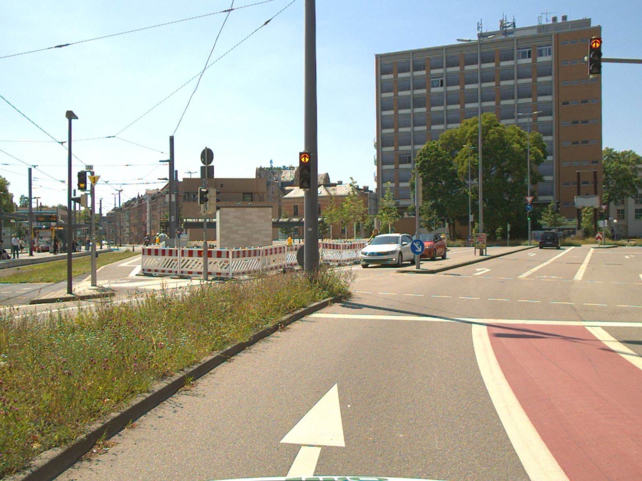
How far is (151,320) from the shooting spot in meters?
7.92

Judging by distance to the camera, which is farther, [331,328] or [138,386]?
[331,328]

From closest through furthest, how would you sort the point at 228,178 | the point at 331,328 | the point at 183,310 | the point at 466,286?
1. the point at 183,310
2. the point at 331,328
3. the point at 466,286
4. the point at 228,178

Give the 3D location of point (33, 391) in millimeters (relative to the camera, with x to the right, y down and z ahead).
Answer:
(-2316, 1154, 5153)

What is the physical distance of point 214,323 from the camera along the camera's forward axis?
844 centimetres

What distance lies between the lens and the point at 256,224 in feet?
110

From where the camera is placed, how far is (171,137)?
37805mm

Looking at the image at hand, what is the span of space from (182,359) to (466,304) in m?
9.33

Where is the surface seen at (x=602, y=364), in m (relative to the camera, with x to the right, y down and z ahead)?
(3.42, 1.43, 7.96)

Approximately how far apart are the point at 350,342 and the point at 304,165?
20.8 feet

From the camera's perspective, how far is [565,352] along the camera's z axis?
8.69 meters

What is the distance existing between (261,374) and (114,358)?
1770mm

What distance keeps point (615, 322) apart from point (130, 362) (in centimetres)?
908

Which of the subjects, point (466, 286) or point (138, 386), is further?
point (466, 286)

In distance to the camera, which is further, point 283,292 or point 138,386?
point 283,292

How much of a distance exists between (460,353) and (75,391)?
5.04 meters

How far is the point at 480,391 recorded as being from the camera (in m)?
6.44

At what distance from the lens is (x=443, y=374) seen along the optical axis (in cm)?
727

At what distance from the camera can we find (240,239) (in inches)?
1309

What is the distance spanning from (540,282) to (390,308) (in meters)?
9.12

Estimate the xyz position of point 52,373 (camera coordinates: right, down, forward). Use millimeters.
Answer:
(-2280, 1077, 5439)

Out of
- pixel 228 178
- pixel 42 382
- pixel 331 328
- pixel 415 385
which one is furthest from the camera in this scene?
pixel 228 178

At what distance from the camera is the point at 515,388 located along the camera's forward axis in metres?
6.74
